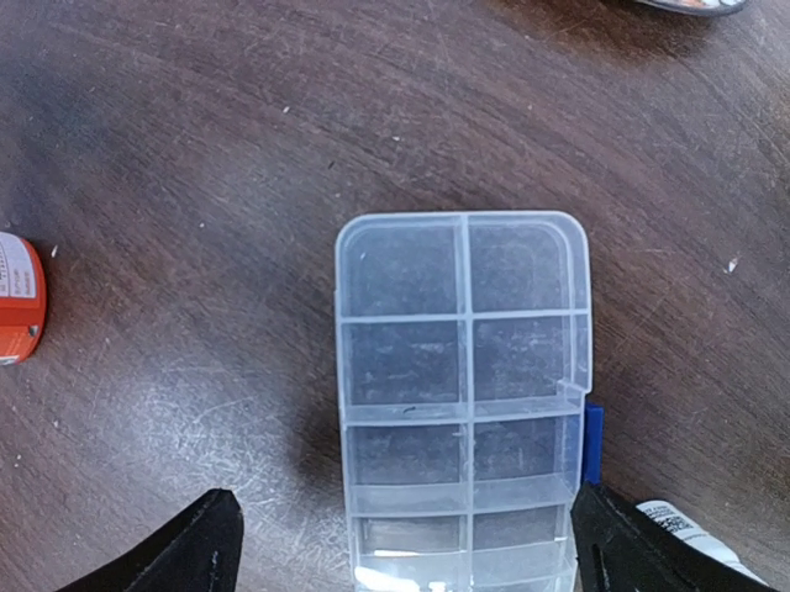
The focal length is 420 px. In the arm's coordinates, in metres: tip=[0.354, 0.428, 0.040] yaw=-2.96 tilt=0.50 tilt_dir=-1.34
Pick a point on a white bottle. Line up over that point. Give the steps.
White bottle: pixel (675, 521)
Going straight down, the gripper lands at: (410, 483)
Error right in the picture ≈ 0.082 m
Error up in the picture ≈ -0.017 m
Picture right, in the arm's axes = (cos(yaw), sin(yaw)) = (cos(-2.96), sin(-2.96)) = (-0.984, -0.181)
Picture up, in the arm's axes = (-sin(yaw), cos(yaw)) = (0.181, -0.984)
Move = error right × picture right + error up × picture up = 0.082 × (-0.984, -0.181) + (-0.017) × (0.181, -0.984) = (-0.084, 0.002) m
New position = tip + move = (0.354, 0.428) + (-0.084, 0.002) = (0.270, 0.430) m
Distance to move = √((-0.084)² + 0.002²) = 0.084 m
Already lined up (within 0.02 m)? 0.084 ≥ 0.02, so no
